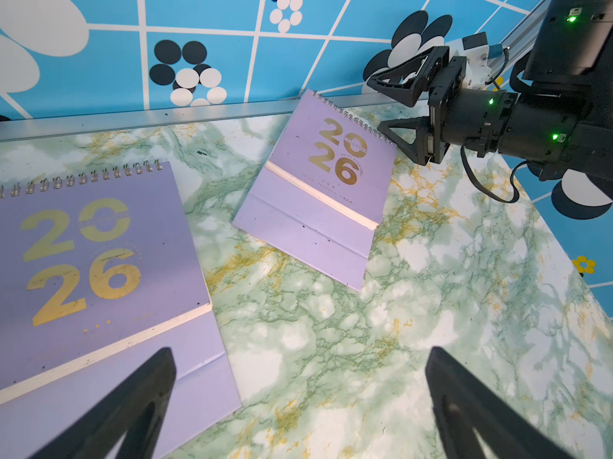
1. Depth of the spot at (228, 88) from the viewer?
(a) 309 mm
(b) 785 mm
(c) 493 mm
a
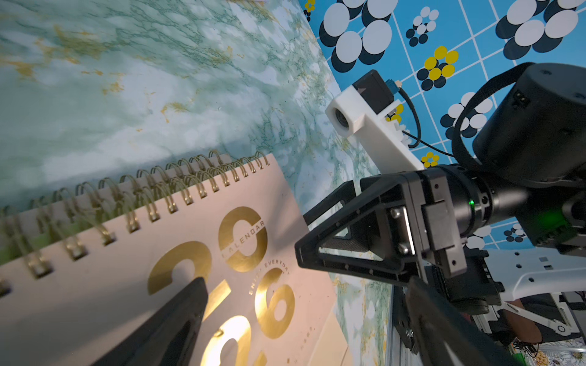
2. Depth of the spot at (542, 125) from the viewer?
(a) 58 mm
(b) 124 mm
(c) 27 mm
b
